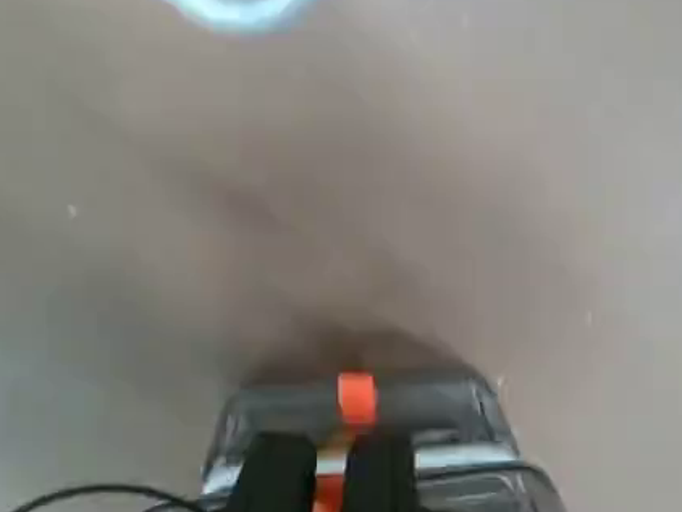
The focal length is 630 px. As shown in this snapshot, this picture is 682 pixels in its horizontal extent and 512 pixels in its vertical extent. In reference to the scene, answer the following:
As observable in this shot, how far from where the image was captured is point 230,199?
257 mm

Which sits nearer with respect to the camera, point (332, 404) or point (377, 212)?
point (377, 212)

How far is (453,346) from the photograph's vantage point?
0.938ft

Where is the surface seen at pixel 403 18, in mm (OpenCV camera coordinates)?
(23, -86, 225)

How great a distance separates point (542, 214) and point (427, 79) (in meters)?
0.074

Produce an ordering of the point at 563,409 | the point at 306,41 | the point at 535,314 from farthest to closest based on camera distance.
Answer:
the point at 563,409 → the point at 535,314 → the point at 306,41

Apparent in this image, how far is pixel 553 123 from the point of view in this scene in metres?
0.240

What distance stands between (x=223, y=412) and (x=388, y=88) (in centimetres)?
16.2

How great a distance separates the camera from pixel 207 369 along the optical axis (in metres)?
0.294

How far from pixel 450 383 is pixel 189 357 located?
12.0cm

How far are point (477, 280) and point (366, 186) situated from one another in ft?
0.214

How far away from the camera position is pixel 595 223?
0.258 meters

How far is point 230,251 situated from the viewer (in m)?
0.267

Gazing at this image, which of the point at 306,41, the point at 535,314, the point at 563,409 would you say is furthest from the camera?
the point at 563,409

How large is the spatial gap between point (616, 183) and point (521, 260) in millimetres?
50

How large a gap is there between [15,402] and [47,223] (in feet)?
0.327

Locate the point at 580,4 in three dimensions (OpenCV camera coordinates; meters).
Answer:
(0.086, -0.091, 0.221)

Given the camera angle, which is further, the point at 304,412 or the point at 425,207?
the point at 304,412

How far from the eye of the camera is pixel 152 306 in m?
0.279

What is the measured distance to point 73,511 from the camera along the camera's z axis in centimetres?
33.5

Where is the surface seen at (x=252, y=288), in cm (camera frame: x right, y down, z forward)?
(-3.8, 1.4, 27.5)

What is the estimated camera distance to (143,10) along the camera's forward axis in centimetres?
22.6
